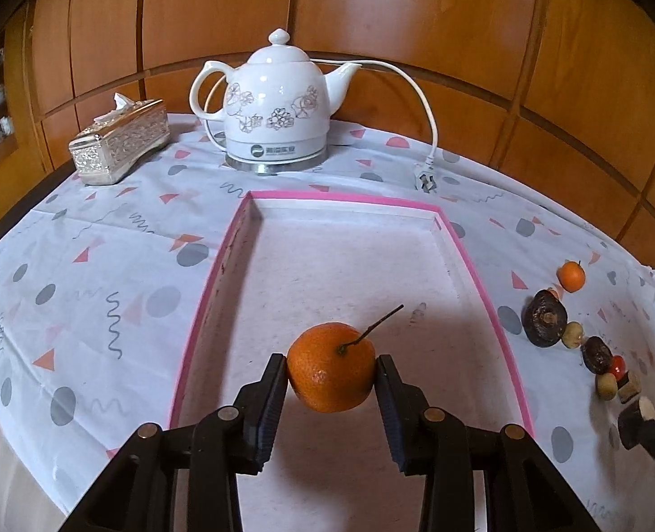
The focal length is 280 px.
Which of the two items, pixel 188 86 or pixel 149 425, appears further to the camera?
pixel 188 86

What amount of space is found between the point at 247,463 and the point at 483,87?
0.510 m

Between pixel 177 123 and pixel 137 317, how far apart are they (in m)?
0.486

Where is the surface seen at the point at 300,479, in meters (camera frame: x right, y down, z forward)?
(-0.014, 0.108, 0.109)

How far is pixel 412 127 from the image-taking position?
1.342 feet

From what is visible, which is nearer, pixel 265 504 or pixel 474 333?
pixel 265 504

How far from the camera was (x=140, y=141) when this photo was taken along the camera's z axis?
1.169ft

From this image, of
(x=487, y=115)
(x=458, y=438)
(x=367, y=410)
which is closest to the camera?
(x=458, y=438)

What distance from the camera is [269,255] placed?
8.86 inches

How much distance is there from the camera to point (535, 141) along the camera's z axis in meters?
0.346

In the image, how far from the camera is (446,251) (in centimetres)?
23.4

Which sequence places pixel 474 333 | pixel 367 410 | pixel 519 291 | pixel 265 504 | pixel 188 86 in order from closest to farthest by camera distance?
pixel 265 504
pixel 367 410
pixel 474 333
pixel 519 291
pixel 188 86

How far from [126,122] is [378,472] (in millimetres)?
525

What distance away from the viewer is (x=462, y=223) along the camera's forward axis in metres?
0.292

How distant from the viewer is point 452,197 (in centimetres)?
34.8

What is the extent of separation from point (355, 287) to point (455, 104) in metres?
0.371

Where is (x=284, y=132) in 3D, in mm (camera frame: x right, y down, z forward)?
(-52, -165, 309)

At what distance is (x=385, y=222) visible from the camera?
26.4cm

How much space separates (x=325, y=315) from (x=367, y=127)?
0.372 metres

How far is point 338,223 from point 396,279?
82 mm

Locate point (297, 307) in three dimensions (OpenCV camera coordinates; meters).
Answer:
(-0.021, 0.029, 0.189)

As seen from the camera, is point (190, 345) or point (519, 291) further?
point (519, 291)

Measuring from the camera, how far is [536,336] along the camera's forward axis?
0.179 meters
